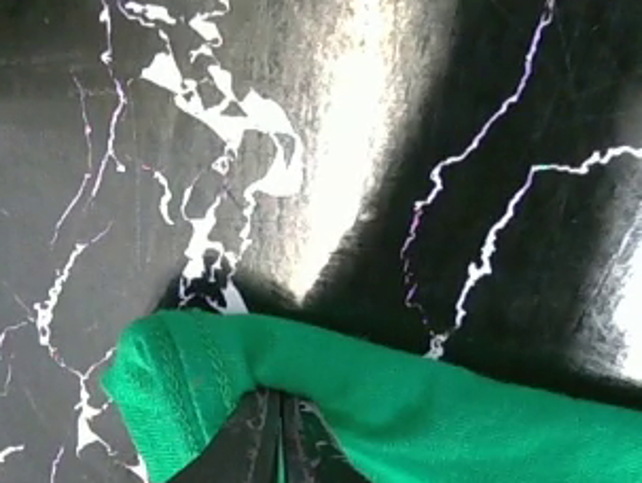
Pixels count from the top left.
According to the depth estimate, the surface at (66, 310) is 6.3 inches from the camera.
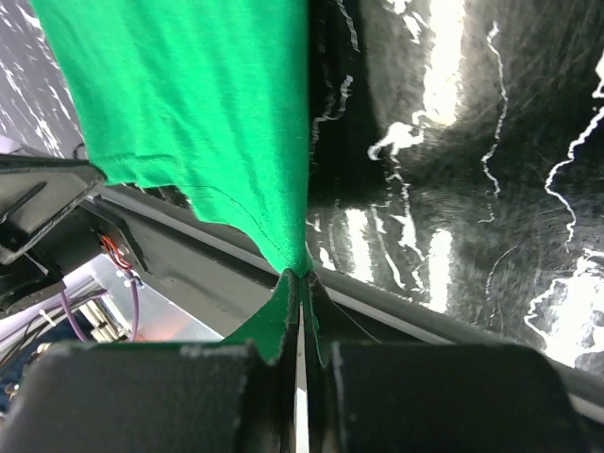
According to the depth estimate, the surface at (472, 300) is 5.6 inches from the camera.
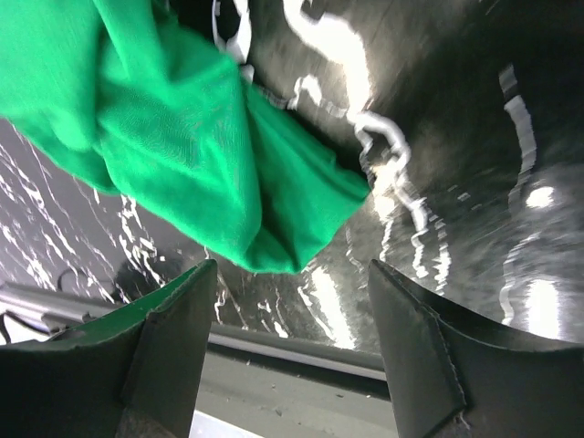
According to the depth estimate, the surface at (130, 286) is 13.3 inches from the camera.
